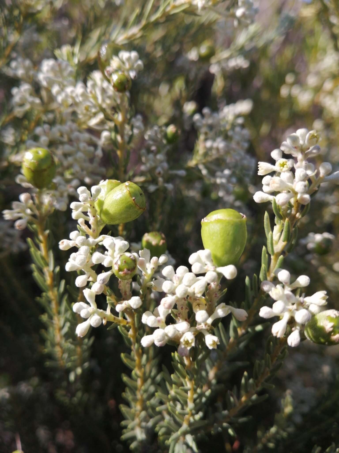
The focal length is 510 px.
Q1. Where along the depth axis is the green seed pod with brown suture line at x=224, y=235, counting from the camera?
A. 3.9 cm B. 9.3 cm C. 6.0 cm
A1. B.

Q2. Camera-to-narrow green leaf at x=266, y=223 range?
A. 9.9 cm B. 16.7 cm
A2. A.

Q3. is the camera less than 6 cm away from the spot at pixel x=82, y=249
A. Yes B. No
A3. B.

